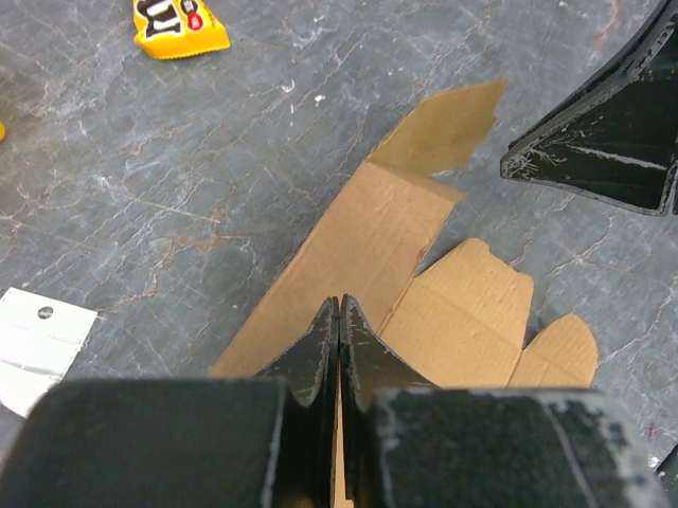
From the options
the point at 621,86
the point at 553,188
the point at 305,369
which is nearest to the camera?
the point at 305,369

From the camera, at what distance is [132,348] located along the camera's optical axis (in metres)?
0.24

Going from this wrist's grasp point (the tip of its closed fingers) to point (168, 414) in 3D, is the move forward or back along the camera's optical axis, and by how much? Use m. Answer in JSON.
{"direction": "back", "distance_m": 0.116}

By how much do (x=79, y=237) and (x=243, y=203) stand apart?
0.10 metres

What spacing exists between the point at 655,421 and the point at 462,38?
0.33 meters

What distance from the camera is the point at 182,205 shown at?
10.71 inches

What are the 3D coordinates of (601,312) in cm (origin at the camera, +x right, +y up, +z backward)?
(18.8, -4.3, -30.4)

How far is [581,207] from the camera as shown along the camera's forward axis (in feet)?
1.07

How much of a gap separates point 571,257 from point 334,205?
214 millimetres

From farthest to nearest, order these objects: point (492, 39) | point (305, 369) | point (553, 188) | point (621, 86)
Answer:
point (492, 39), point (553, 188), point (621, 86), point (305, 369)

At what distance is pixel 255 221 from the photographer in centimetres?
27.8

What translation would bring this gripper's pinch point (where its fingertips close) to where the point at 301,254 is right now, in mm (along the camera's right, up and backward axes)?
(-17, 20, -35)

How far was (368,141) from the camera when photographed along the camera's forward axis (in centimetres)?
31.0

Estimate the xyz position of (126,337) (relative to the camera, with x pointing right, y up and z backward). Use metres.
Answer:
(-0.130, -0.049, -0.244)

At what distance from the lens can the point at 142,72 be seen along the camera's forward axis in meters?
0.29

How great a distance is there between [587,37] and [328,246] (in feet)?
1.20

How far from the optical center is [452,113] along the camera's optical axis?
24.1 cm

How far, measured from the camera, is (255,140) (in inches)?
11.60

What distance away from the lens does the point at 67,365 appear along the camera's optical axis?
0.767 ft

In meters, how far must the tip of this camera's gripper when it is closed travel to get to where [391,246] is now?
0.05

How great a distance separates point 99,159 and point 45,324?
109mm

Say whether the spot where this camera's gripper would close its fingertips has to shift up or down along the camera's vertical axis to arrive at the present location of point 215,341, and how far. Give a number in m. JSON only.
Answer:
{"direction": "down", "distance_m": 0.033}

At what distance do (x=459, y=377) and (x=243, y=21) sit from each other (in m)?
0.31

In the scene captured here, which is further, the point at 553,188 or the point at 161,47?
the point at 553,188

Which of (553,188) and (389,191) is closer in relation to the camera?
(389,191)

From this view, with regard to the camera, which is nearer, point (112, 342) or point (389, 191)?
point (389, 191)

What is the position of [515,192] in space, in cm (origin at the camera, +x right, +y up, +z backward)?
(13.1, 4.9, -32.0)
